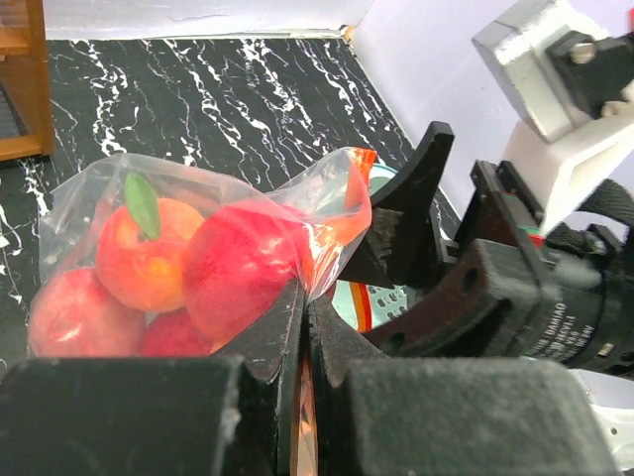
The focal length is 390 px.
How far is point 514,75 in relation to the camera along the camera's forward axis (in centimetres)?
12.7

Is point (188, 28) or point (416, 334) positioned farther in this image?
point (188, 28)

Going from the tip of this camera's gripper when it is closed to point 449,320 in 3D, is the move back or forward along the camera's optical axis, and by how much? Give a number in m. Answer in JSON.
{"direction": "back", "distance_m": 0.036}

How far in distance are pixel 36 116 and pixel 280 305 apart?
0.393 metres

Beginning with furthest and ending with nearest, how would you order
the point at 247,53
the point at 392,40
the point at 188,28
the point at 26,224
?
the point at 392,40, the point at 247,53, the point at 188,28, the point at 26,224

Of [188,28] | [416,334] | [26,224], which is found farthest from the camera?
[188,28]

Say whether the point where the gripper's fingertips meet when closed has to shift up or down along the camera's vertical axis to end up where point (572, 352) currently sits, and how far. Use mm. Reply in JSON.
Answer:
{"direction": "down", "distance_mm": 26}

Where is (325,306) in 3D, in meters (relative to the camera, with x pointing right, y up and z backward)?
(0.005, -0.020, -0.117)

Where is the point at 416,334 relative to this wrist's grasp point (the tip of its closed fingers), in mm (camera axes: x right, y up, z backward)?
(36, -11, 26)

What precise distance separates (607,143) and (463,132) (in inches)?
26.77

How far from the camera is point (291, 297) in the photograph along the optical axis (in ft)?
0.412

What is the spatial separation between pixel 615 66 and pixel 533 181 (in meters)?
0.044

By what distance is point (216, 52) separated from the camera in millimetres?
623

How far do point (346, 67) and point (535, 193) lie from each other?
28.27 inches

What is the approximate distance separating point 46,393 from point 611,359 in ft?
0.636

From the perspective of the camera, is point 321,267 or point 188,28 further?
point 188,28

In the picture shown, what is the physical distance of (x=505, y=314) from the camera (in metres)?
0.102

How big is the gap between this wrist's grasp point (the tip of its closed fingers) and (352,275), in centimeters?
9.5

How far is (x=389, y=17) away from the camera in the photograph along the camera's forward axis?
799 mm

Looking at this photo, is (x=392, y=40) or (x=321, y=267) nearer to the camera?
(x=321, y=267)

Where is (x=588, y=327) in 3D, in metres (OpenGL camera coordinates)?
(0.110, -0.034, -0.151)

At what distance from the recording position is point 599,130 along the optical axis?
124mm

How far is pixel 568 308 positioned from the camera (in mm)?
150

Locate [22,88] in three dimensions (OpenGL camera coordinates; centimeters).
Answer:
(-28.1, 14.8, -37.5)

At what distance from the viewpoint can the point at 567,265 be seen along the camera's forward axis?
0.501 ft

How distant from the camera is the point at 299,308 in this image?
11.8 cm
